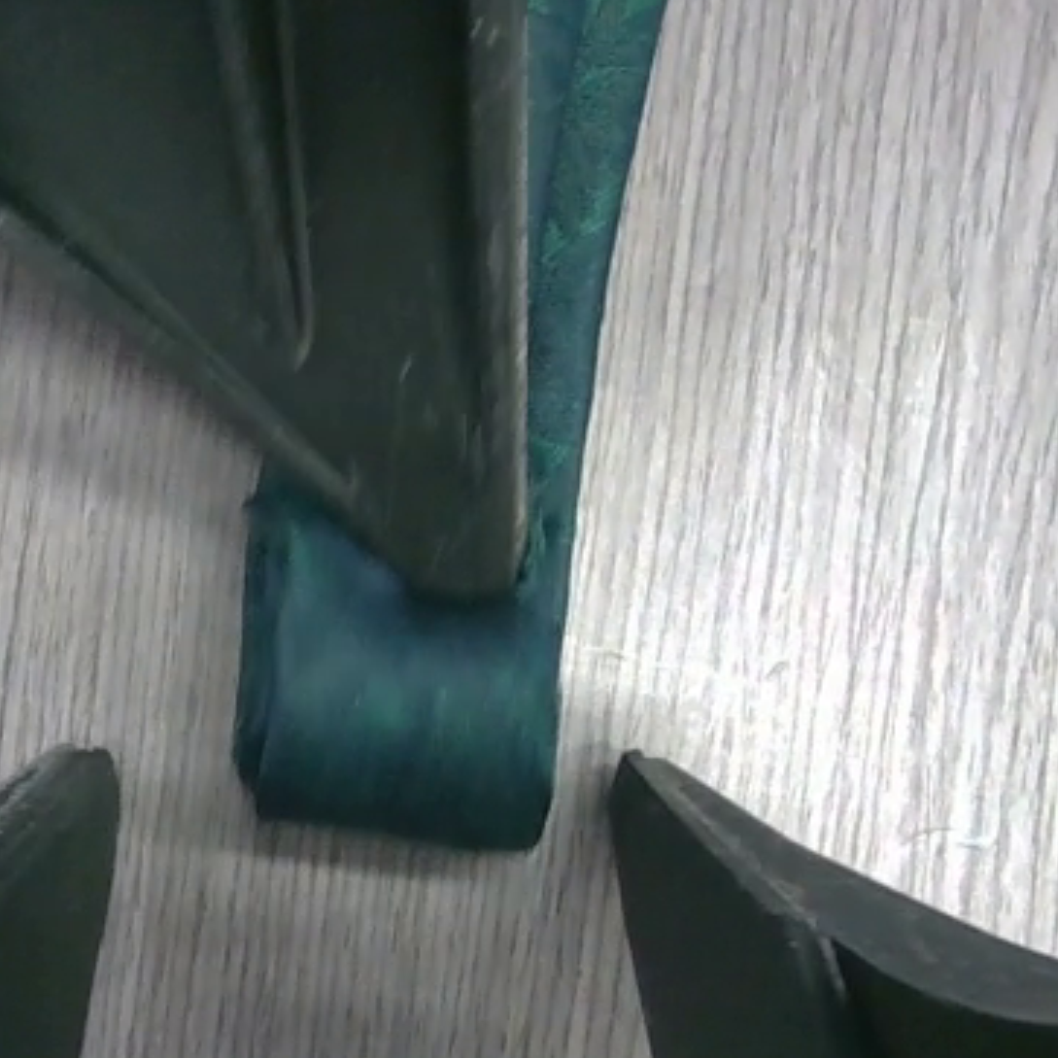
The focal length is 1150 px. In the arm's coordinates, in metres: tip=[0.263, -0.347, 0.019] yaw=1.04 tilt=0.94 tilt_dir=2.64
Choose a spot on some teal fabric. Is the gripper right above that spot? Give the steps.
Teal fabric: at (397, 715)
Going straight down, the gripper lands at: (364, 781)
Error right in the picture ≈ 0.004 m
Error up in the picture ≈ 0.008 m
Picture right, in the arm's axes = (cos(yaw), sin(yaw)) = (cos(1.04), sin(1.04)) = (0.506, 0.862)
Picture up, in the arm's axes = (-sin(yaw), cos(yaw)) = (-0.862, 0.506)
Move = error right × picture right + error up × picture up = 0.004 × (0.506, 0.862) + 0.008 × (-0.862, 0.506) = (-0.005, 0.007) m
Goal = tip + move = (0.263, -0.347) + (-0.005, 0.007) = (0.258, -0.340) m
Length of the move = √((-0.005)² + 0.007²) = 0.009 m
Lined up (within 0.02 m)? 0.009 < 0.02, so yes
